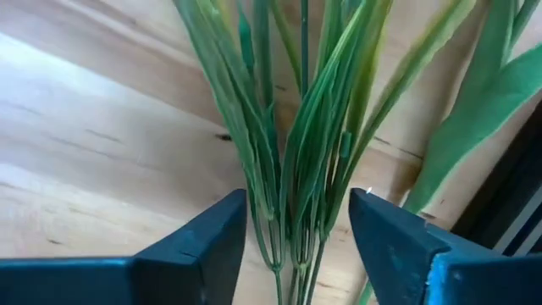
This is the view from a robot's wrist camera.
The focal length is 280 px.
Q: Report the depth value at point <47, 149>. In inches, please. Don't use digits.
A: four inches
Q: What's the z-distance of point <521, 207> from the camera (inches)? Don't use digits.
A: five inches
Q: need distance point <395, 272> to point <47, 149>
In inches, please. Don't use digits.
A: five inches
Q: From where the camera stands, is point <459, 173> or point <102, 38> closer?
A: point <102, 38>
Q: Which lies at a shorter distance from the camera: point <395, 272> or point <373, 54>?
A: point <395, 272>
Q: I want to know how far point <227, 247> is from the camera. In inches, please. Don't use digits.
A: three inches
